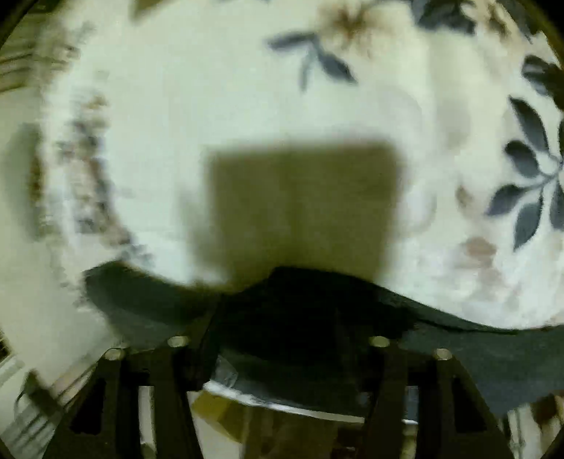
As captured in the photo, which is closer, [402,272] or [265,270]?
[402,272]

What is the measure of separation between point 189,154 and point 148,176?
4.6cm

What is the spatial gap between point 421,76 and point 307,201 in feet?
0.264

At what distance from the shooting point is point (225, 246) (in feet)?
0.442

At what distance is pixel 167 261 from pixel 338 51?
0.178 m

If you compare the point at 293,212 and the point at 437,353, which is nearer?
the point at 437,353

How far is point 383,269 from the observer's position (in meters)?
0.105

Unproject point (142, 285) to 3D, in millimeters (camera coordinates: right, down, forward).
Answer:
(-130, 51, 178)

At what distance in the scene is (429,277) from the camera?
9.7 cm

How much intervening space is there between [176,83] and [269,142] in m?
0.076

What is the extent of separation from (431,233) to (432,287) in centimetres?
3.2

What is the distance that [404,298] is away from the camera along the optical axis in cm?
10.7

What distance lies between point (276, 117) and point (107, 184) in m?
0.173

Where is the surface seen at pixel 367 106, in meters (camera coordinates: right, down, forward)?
(0.035, -0.052, 0.079)

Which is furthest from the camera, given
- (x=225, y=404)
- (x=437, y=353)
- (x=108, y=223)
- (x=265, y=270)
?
(x=225, y=404)

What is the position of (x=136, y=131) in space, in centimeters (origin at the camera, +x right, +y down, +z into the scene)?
(-10.5, -7.3, 12.8)

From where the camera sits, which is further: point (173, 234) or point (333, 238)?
point (173, 234)

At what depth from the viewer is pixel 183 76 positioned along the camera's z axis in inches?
4.01

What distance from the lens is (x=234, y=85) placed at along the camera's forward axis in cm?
9.5

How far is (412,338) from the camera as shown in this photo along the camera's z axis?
0.336ft

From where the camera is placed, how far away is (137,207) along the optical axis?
0.153 meters

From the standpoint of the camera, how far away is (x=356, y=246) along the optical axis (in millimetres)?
106

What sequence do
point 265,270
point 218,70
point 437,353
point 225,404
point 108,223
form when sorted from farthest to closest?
point 225,404 > point 108,223 > point 265,270 > point 218,70 > point 437,353
